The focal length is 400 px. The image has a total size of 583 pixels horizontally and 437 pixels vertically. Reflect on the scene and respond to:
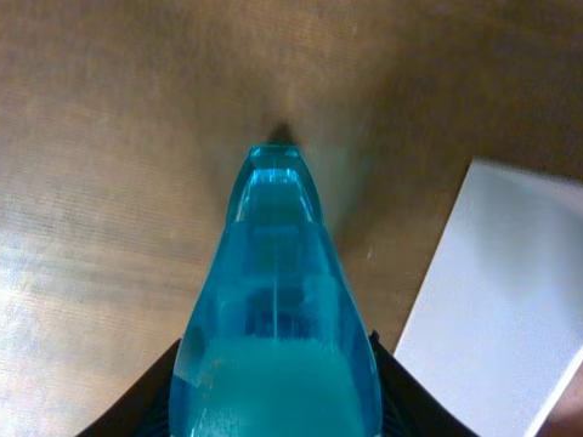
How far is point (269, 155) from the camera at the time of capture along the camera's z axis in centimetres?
17.4

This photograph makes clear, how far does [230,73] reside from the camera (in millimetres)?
169

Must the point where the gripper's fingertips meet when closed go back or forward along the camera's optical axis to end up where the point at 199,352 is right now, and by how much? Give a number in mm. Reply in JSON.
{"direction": "back", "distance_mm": 30}

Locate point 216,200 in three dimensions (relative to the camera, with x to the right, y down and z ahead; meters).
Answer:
(-0.036, -0.008, 0.189)

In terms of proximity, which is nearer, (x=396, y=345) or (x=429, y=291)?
(x=429, y=291)

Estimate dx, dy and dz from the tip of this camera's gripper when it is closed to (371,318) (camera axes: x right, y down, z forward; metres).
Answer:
(0.046, 0.020, 0.119)

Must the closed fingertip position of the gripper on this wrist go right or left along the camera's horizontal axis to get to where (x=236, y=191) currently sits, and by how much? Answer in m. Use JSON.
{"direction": "left", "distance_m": 0.021}

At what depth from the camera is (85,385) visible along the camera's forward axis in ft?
0.74

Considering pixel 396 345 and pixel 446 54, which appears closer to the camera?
pixel 446 54

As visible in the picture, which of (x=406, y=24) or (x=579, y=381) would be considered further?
(x=579, y=381)

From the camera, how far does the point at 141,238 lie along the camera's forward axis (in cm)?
19.5

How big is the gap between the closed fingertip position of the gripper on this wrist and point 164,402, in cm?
3.5

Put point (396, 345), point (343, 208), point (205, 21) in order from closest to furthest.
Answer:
point (205, 21), point (343, 208), point (396, 345)

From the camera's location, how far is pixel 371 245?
19.9 cm

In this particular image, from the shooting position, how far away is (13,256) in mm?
196

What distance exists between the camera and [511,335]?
5.20 inches

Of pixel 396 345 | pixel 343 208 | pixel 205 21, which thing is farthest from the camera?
pixel 396 345

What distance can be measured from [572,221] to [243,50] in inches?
5.32

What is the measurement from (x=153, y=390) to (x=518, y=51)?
0.19m

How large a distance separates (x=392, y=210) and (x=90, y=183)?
0.15 metres

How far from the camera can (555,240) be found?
12.2 centimetres

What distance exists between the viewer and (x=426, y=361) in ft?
0.60

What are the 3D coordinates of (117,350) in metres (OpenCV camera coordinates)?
(-0.098, 0.074, 0.217)

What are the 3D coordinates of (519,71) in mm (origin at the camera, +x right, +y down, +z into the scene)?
(99, -64, 173)

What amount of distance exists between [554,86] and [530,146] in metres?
0.03

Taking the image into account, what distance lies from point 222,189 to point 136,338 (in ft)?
0.33

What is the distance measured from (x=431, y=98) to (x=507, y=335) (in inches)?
4.02
